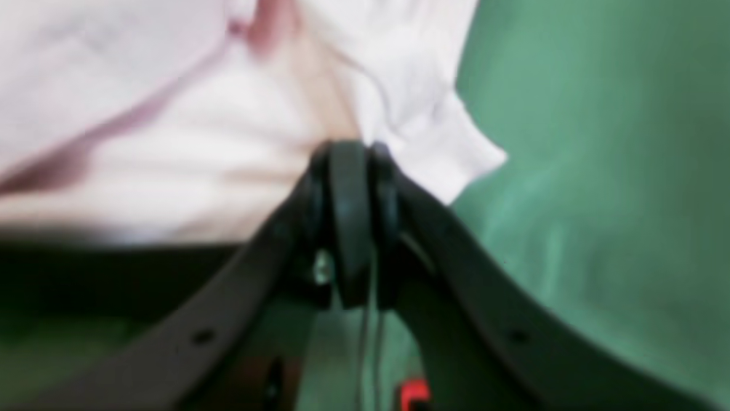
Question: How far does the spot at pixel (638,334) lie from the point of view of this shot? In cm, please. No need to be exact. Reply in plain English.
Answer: 17 centimetres from the camera.

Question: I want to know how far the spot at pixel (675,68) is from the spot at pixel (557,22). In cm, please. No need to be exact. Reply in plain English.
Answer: About 5 centimetres apart.

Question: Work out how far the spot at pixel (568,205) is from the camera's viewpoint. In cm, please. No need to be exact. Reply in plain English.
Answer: Close to 17 centimetres.

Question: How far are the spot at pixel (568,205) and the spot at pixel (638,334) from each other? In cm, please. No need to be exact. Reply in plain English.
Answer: They're about 6 centimetres apart.

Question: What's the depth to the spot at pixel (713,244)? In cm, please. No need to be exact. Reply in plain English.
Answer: I'd say 16 centimetres.

